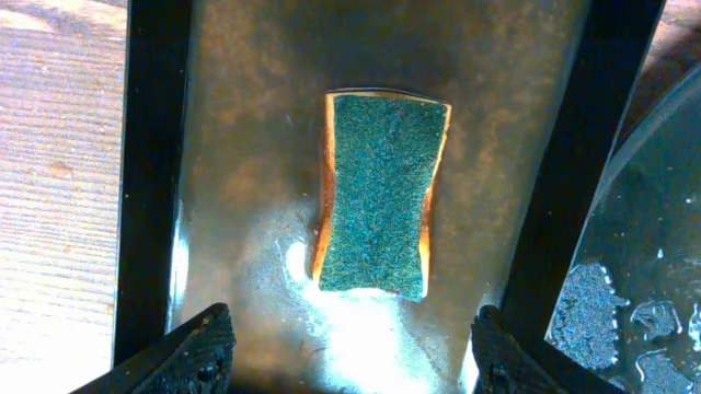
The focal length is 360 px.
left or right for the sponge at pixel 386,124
Right.
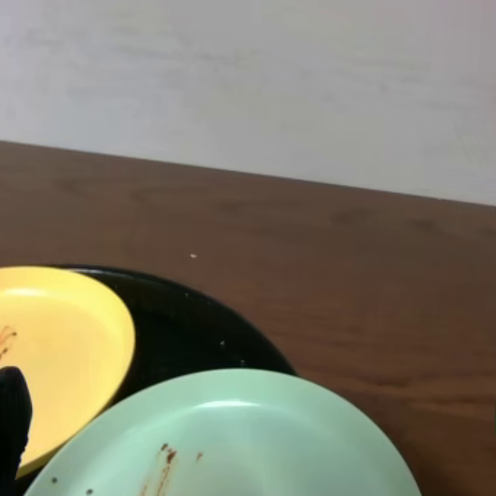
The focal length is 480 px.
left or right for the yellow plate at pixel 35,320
Left.
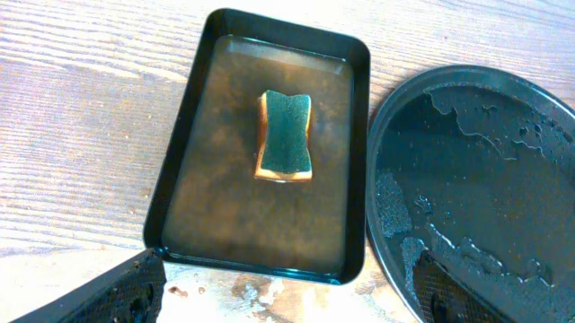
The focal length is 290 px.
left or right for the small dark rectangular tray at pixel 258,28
Left.
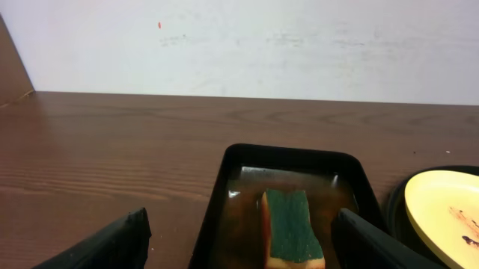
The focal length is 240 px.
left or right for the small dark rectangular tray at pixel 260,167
Right.
